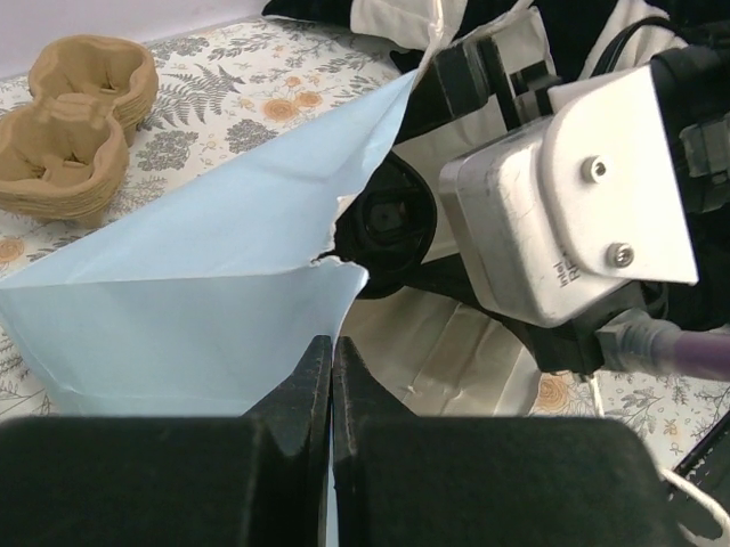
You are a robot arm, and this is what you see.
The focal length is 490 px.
Prompt: How much larger is the depth of the surface at (152,132) than that of the surface at (300,199) in m? No need to be exact. Number only.
Response: 0.34

Prompt: How much larger is the depth of the surface at (74,128) than that of the surface at (513,474) in m? No need to be exact. Number only.
Response: 0.39

Prompt: How much larger is the depth of the surface at (268,72) than that of the surface at (576,21) in m? No need to be exact. Number only.
Response: 0.11

Prompt: The surface at (268,72) is how far from the surface at (152,132) in m? No need to be exact. Number only.
Response: 0.17

Prompt: Let me know the depth of the surface at (704,309). Measure in m. No need to be exact. Number only.
Response: 0.45

Prompt: Kindly provide the distance between the surface at (576,21) and the surface at (74,128). Measure in m. No need to be exact. Number only.
Response: 0.50

